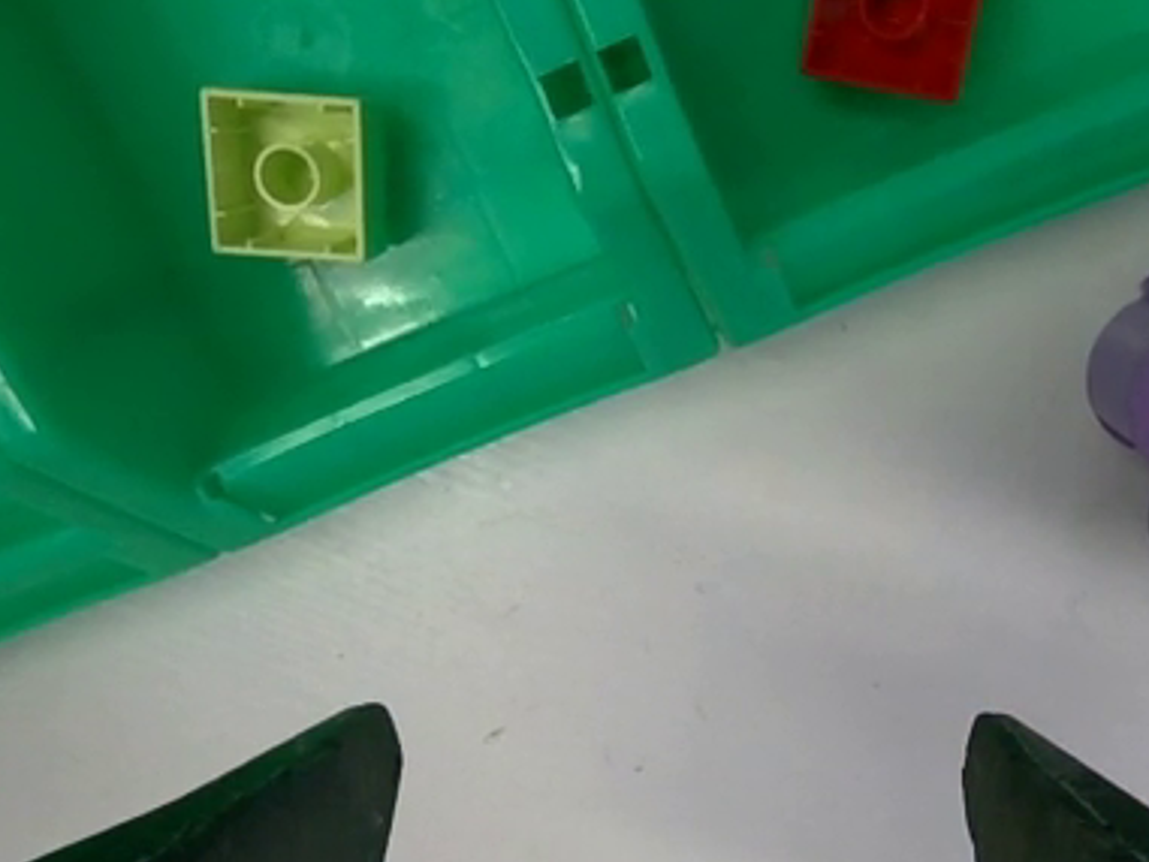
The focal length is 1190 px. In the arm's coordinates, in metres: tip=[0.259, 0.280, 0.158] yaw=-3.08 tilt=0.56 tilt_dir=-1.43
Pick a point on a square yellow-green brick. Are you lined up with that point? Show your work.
Square yellow-green brick: pixel (281, 149)
Going straight down, the gripper lands at: (731, 484)
Error right in the picture ≈ -0.089 m
Error up in the picture ≈ 0.076 m
Picture right, in the arm's axes = (cos(yaw), sin(yaw)) = (cos(-3.08), sin(-3.08)) = (-0.998, -0.062)
Picture up, in the arm's axes = (-sin(yaw), cos(yaw)) = (0.062, -0.998)
Move = error right × picture right + error up × picture up = -0.089 × (-0.998, -0.062) + 0.076 × (0.062, -0.998) = (0.094, -0.070) m
New position = tip + move = (0.259, 0.280) + (0.094, -0.070) = (0.353, 0.210) m
Distance to move = √(0.094² + (-0.070)²) = 0.117 m
Lined up (within 0.02 m)? 0.117 ≥ 0.02, so no
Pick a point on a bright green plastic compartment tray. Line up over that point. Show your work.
Bright green plastic compartment tray: pixel (13, 402)
Going straight down, the gripper lands at: (731, 484)
Error right in the picture ≈ -0.118 m
Error up in the picture ≈ 0.032 m
Picture right, in the arm's axes = (cos(yaw), sin(yaw)) = (cos(-3.08), sin(-3.08)) = (-0.998, -0.062)
Picture up, in the arm's axes = (-sin(yaw), cos(yaw)) = (0.062, -0.998)
Move = error right × picture right + error up × picture up = -0.118 × (-0.998, -0.062) + 0.032 × (0.062, -0.998) = (0.120, -0.025) m
New position = tip + move = (0.259, 0.280) + (0.120, -0.025) = (0.379, 0.255) m
Distance to move = √(0.120² + (-0.025)²) = 0.123 m
Lined up to begin with (within 0.02 m)? 0.123 ≥ 0.02, so no
